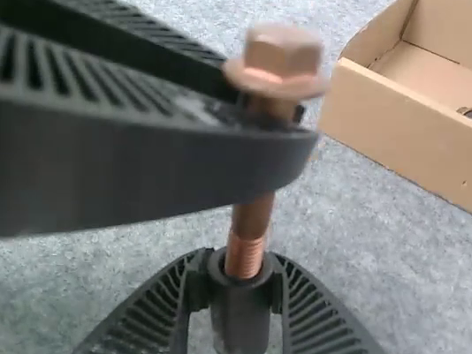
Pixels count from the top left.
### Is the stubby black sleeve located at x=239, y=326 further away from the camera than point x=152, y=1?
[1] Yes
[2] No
2

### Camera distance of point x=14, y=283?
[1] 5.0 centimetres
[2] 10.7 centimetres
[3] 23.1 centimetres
3

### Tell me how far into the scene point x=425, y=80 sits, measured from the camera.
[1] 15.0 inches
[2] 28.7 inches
1

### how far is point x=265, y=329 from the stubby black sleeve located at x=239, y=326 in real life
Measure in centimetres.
1.3 centimetres

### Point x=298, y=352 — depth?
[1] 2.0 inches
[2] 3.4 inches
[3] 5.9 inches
2

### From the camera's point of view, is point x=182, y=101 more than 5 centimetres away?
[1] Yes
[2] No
1

